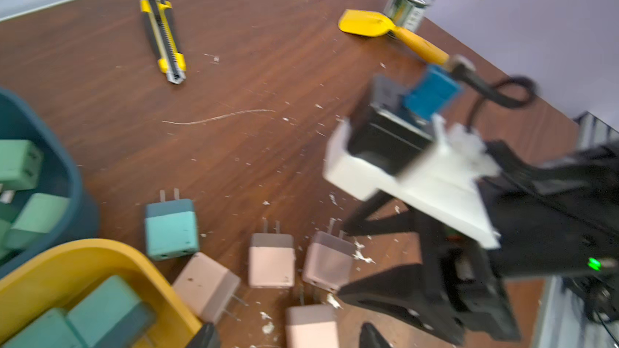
**Question:** Lateral offset, tool tip to the yellow tray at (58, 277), in millimeters?
**Answer:** 159 mm to the left

**Question:** sideways move needed to align with the teal-blue plug at (171, 217), in millimeters?
**Answer:** 102 mm to the left

